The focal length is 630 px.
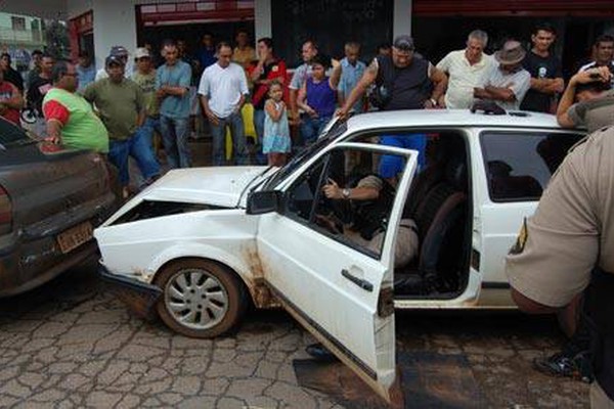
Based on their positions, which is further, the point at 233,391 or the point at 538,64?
the point at 538,64

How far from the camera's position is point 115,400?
10.5 ft

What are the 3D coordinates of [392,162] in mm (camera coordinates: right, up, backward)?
(482, 240, -3580)

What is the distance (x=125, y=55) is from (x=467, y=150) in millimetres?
4336

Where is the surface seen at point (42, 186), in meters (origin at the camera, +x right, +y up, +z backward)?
(-1.74, 0.12, -4.17)

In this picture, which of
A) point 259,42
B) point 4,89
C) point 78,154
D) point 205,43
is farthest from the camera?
point 205,43

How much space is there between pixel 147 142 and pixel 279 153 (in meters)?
1.50

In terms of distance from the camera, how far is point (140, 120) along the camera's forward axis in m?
6.62

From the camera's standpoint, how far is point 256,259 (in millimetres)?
3648

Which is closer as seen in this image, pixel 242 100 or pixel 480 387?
pixel 480 387

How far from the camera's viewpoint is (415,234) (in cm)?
369

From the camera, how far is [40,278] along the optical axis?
4020mm

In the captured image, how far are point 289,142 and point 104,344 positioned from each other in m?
4.06

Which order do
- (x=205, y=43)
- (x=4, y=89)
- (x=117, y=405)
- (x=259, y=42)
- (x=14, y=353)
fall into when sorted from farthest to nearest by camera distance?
1. (x=205, y=43)
2. (x=259, y=42)
3. (x=4, y=89)
4. (x=14, y=353)
5. (x=117, y=405)

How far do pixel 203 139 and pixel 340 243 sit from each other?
712 cm

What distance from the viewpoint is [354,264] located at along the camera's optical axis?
9.02ft

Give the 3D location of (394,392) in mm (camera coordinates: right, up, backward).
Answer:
(360, -772, -2607)

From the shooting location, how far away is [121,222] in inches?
159

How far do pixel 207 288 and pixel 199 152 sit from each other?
608cm

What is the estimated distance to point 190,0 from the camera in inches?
405

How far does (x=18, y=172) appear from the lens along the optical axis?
13.1ft

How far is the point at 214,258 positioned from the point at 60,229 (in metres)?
1.21
